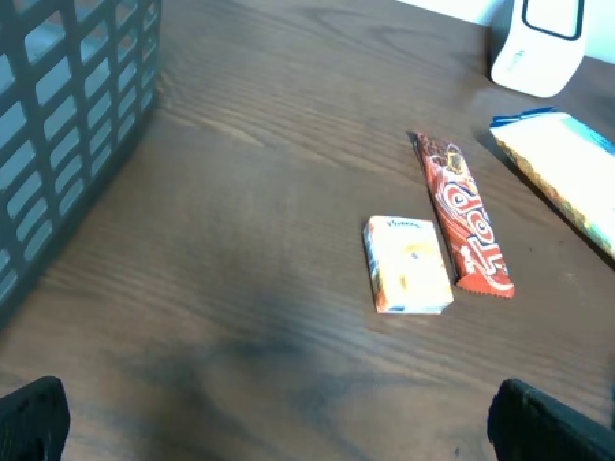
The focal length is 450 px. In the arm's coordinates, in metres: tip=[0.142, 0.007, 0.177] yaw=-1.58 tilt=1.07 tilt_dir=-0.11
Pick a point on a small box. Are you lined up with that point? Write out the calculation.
Small box: at (405, 260)
Where the gripper would land if it went straight down: below the picture
Gap right in the picture ≈ 0.129 m
Gap up in the picture ≈ 0.156 m
Picture right, in the arm's axes = (cos(yaw), sin(yaw)) = (cos(-1.58), sin(-1.58)) = (-0.009, -1.000)
Picture up, in the arm's axes = (-sin(yaw), cos(yaw)) = (1.000, -0.009)
Move = gap right · picture right + gap up · picture up = 0.129 · (-0.009, -1.000) + 0.156 · (1.000, -0.009) = (0.155, -0.130) m
New position = tip + move = (0.142, 0.007) + (0.155, -0.130) = (0.297, -0.123) m
Distance to move = √(0.155² + (-0.130)²) = 0.202 m
Lined up (within 0.02 m)? 0.202 ≥ 0.02, so no
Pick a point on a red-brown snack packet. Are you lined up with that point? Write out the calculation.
Red-brown snack packet: at (474, 251)
Where the gripper would land if it went straight down: below the picture
Gap right in the picture ≈ 0.193 m
Gap up in the picture ≈ 0.177 m
Picture right, in the arm's axes = (cos(yaw), sin(yaw)) = (cos(-1.58), sin(-1.58)) = (-0.009, -1.000)
Picture up, in the arm's axes = (-sin(yaw), cos(yaw)) = (1.000, -0.009)
Move = gap right · picture right + gap up · picture up = 0.193 · (-0.009, -1.000) + 0.177 · (1.000, -0.009) = (0.175, -0.195) m
New position = tip + move = (0.142, 0.007) + (0.175, -0.195) = (0.317, -0.188) m
Distance to move = √(0.175² + (-0.195)²) = 0.262 m
Lined up (within 0.02 m)? 0.262 ≥ 0.02, so no
